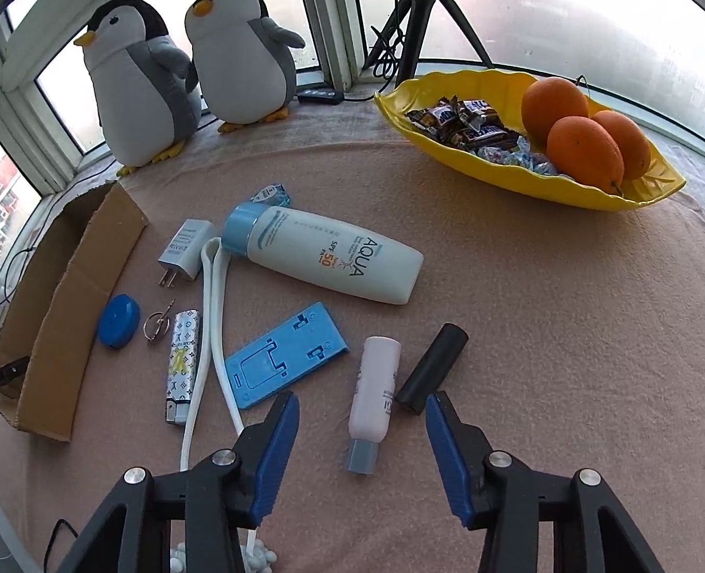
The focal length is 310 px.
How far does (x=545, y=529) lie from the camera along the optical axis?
105 mm

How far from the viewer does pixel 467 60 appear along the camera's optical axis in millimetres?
351

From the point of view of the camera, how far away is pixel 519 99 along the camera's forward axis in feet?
0.884

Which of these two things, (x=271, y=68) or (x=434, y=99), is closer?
(x=434, y=99)

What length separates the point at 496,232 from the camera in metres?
0.210

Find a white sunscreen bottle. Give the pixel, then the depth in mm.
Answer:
(329, 253), 191 mm

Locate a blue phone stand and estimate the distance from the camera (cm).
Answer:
(286, 355), 18.0 cm

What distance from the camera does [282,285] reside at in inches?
8.43

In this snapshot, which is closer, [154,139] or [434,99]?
[434,99]

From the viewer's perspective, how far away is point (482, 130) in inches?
9.64

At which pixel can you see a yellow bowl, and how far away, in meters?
[512,177], 0.177 meters

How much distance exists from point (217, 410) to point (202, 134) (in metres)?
0.405

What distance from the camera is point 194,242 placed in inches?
8.92

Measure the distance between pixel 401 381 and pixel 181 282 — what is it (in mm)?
192

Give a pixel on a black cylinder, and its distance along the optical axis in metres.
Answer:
(431,367), 0.155 metres

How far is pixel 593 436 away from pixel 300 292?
208mm

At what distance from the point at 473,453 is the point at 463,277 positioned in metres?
0.138

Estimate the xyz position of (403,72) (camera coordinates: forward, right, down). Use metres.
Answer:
(0.282, 0.052, -0.234)

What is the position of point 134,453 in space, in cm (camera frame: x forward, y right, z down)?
(16.3, -16.0, 11.5)

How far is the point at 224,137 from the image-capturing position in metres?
0.368

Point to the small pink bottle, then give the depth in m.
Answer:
(374, 396), 0.148 m

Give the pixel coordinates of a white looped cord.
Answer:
[209, 319]

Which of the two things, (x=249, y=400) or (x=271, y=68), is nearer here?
(x=249, y=400)
